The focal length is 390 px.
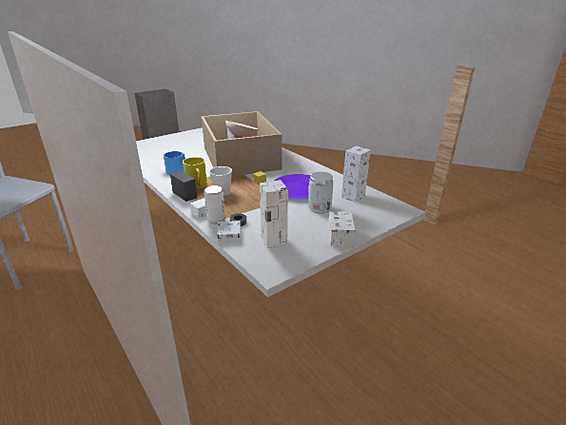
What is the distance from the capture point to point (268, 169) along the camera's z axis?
178.0 centimetres

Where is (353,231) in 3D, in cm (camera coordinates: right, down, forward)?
(22.3, 6.0, 122.9)

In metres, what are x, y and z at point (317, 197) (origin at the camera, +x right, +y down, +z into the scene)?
(0.124, -0.055, 1.409)

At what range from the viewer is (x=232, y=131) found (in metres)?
1.84

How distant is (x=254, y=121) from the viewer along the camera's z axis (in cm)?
205.6

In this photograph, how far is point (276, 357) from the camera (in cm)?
173.9

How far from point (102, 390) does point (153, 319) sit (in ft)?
2.97

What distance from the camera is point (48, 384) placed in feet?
5.25

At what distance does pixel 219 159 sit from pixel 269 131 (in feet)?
1.06

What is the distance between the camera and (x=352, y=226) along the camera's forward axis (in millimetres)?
1245

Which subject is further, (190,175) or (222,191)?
(190,175)

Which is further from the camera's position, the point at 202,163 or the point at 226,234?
the point at 202,163

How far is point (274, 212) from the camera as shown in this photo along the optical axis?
118.8cm

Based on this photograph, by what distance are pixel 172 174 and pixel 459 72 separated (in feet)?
5.85

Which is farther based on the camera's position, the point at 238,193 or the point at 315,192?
the point at 238,193

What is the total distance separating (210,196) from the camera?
131.7 centimetres

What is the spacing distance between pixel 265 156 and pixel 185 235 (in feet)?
3.69
